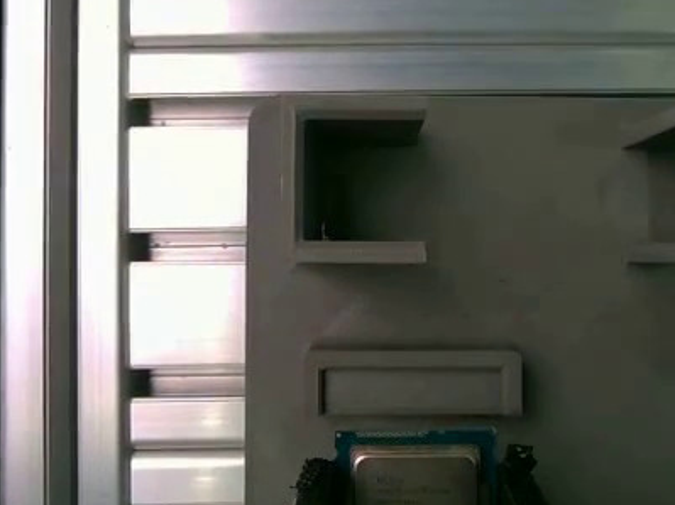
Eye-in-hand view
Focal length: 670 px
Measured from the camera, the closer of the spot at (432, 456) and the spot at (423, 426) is the spot at (432, 456).
